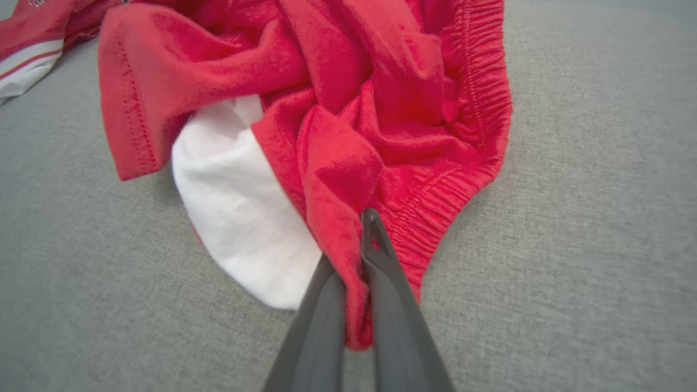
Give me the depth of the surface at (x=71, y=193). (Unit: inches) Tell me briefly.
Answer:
The z-distance from the camera to the surface at (x=71, y=193) is 6.3 in.
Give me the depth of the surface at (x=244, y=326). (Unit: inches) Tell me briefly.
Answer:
The z-distance from the camera to the surface at (x=244, y=326) is 4.2 in.
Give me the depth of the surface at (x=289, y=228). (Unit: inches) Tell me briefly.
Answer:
The z-distance from the camera to the surface at (x=289, y=228) is 3.8 in.
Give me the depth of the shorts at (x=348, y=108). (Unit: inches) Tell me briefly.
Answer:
The z-distance from the camera to the shorts at (x=348, y=108) is 4.2 in.
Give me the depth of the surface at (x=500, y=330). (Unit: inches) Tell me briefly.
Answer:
The z-distance from the camera to the surface at (x=500, y=330) is 3.7 in.
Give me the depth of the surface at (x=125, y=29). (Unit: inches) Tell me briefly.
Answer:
The z-distance from the camera to the surface at (x=125, y=29) is 4.1 in.
